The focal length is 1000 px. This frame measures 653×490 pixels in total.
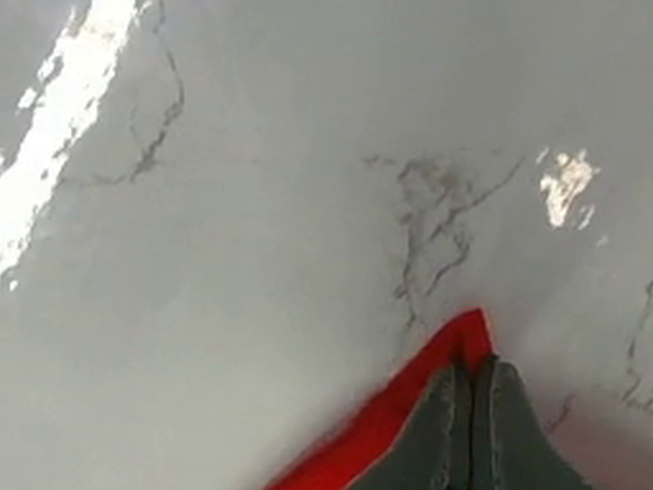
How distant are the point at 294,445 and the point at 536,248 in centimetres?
5.0

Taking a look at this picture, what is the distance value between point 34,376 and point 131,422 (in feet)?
0.051

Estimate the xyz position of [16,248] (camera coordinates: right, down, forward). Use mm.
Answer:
(-42, 1, 146)

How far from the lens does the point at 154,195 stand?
141 mm

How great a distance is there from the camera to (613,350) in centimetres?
14.9

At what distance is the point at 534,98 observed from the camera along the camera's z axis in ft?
0.435

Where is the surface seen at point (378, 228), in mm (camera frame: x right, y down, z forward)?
(8, -2, 142)

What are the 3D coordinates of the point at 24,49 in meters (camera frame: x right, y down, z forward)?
(-0.037, -0.024, 0.133)

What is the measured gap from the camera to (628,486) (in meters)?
0.161

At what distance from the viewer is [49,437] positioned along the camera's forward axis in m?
0.160

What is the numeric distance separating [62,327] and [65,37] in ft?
0.141

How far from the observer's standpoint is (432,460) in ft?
0.337

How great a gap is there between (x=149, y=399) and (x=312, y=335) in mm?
27

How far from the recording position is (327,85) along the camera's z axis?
0.133 m

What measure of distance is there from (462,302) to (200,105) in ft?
0.152

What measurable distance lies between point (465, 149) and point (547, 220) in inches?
0.64

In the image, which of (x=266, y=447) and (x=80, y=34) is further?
(x=266, y=447)

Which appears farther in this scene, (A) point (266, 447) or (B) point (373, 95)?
(A) point (266, 447)

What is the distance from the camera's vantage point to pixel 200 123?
136 millimetres

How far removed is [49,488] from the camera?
165mm
